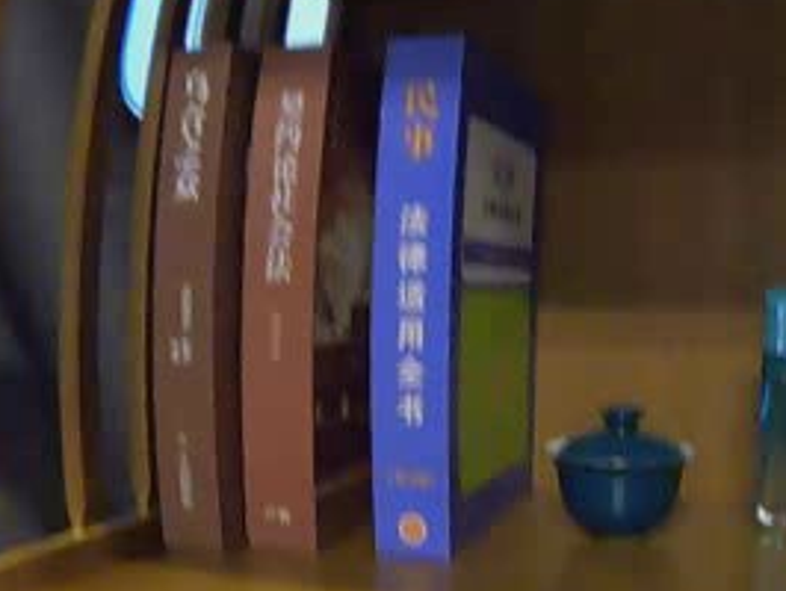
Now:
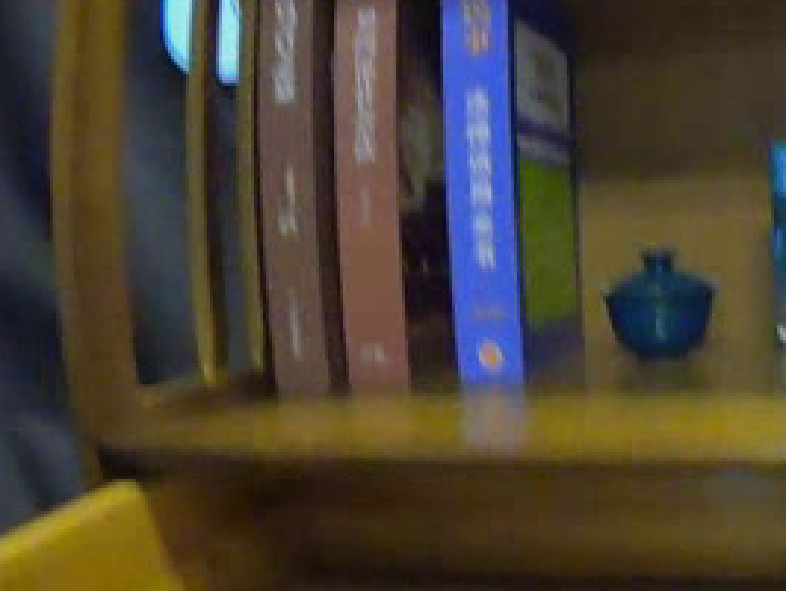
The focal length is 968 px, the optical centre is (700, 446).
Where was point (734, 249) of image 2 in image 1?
[713, 400]
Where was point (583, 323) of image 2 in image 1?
[531, 476]
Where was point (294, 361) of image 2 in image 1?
[182, 515]
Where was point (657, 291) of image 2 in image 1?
[616, 460]
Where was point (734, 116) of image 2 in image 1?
[724, 242]
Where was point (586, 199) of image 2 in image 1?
[545, 327]
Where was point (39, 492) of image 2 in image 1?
out of view
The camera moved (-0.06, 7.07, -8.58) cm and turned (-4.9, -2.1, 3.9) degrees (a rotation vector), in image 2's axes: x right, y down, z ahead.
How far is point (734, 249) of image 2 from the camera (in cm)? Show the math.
In image 1: (713, 400)
Lens distortion: too large to triangulate
Estimated depth ~ 65.1 cm
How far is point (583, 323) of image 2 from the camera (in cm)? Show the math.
In image 1: (531, 476)
Lens distortion: too large to triangulate
Estimated depth ~ 67.2 cm
